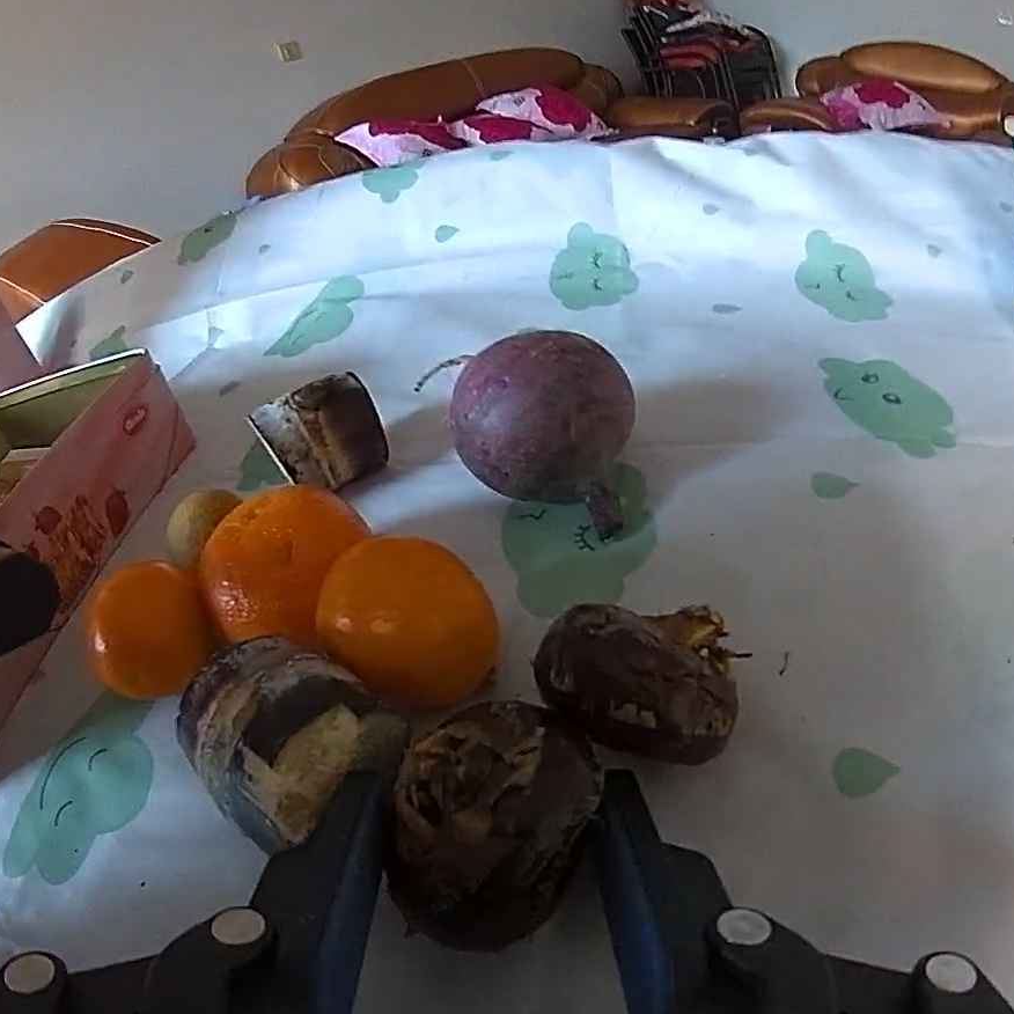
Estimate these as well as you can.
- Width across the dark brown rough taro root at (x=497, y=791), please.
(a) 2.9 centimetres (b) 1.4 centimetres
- (a) 2.9 centimetres
